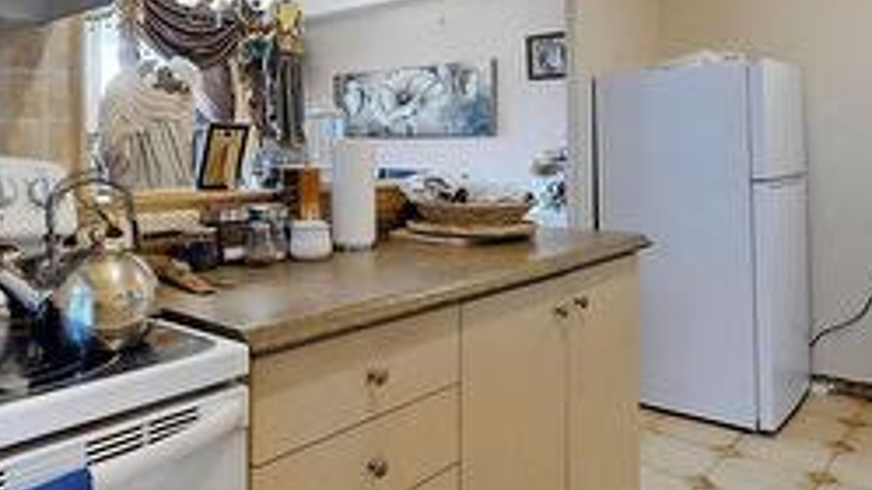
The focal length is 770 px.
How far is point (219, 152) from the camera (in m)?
1.877
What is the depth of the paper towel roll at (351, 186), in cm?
187.4
